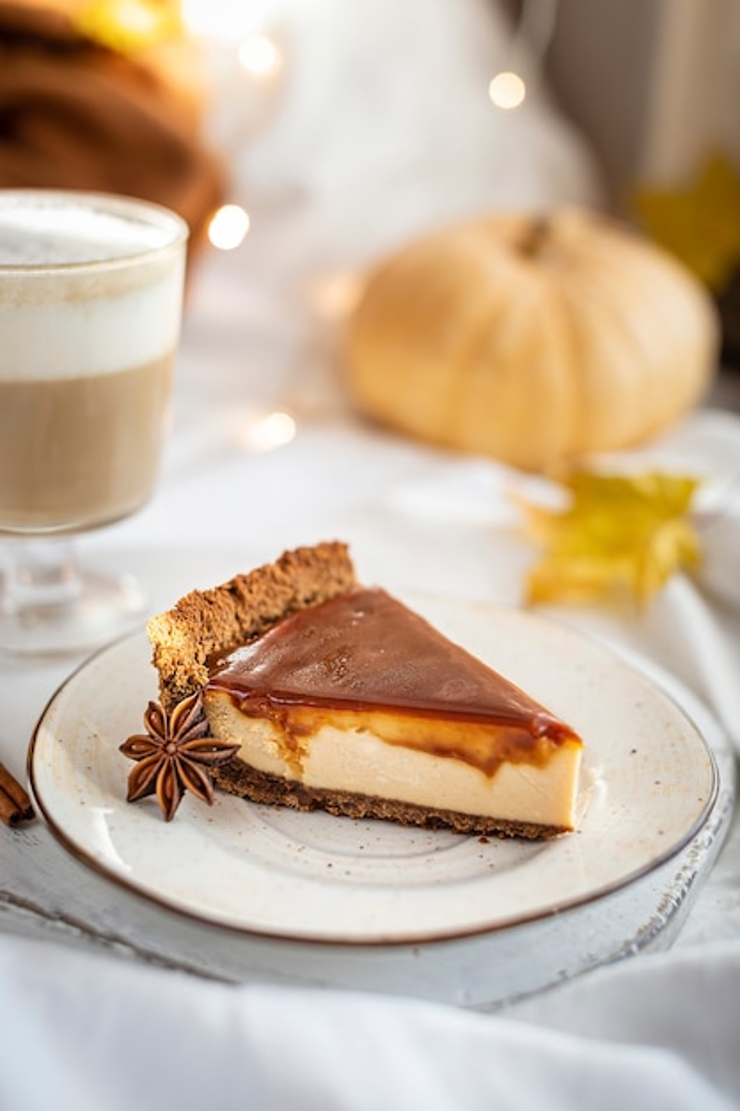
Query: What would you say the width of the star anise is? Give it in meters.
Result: 0.032
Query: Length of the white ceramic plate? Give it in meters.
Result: 0.172
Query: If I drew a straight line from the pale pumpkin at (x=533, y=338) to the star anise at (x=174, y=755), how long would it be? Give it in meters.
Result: 0.383
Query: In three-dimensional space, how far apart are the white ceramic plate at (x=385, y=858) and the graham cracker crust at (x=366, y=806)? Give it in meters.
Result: 0.025
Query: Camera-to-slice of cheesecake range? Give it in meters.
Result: 0.546
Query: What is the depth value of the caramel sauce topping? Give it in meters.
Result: 0.551
